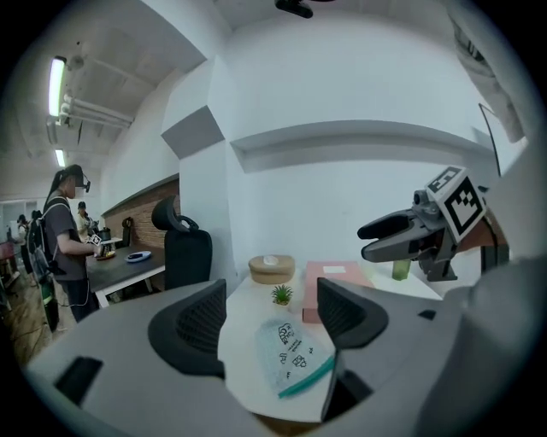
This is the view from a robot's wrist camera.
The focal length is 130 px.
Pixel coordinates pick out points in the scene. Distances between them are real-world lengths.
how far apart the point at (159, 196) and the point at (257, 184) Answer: roughly 47.2 in
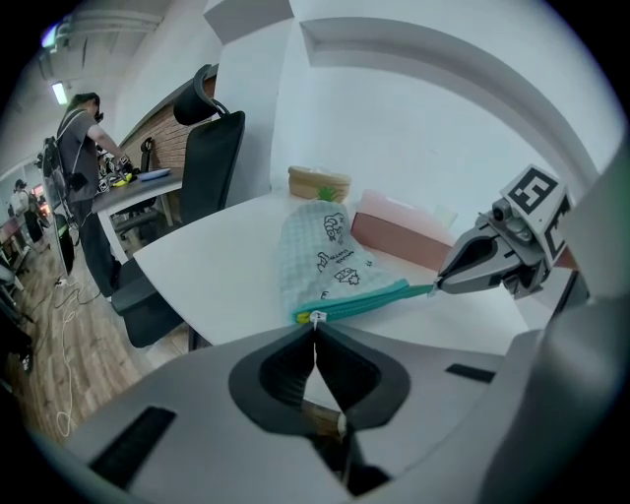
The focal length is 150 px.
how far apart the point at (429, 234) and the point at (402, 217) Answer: roughly 2.8 in
